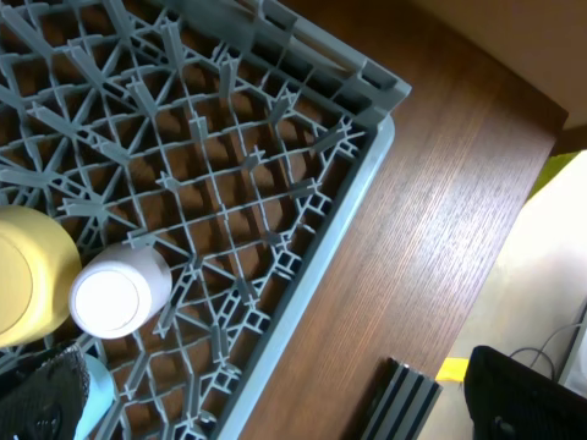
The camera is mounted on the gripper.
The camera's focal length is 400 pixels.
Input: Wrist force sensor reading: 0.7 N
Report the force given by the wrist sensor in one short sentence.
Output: The wrist force sensor reads 0.7 N.
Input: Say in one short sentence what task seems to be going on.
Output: The gripper seems to be placing cups into a dish rack or taking them out of it.
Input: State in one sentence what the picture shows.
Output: The picture shows a close view from above of a grey plastic rack holding a few colourful cup-like items on a wooden surface, with dark gripper fingers at the lower edge.
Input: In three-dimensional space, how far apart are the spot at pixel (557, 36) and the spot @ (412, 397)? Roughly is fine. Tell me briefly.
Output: Roughly 388 millimetres in a straight line.
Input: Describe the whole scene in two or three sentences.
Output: A grey plastic rack with a lattice base and upright pegs sits on a brown wood-grain surface. A yellow, a white and a light blue cup-like item are grouped at its left side, with the blue one partly hidden by a dark gripper finger. Another dark finger and a black ridged object are at the bottom right, beside a pale floor with a cable and yellow strips.
